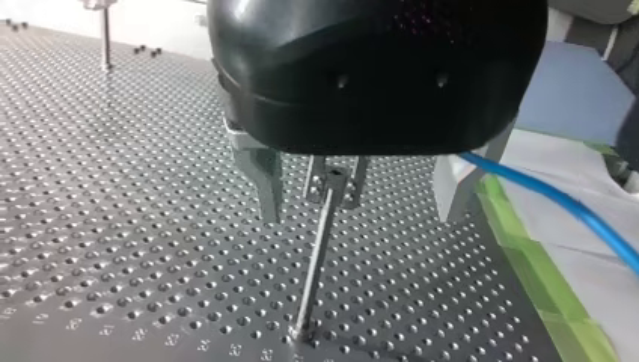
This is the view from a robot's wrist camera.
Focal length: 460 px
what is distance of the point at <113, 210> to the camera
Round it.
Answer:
0.39 m
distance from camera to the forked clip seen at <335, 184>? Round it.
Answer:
0.25 m
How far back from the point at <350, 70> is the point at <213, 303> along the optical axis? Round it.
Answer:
0.24 m
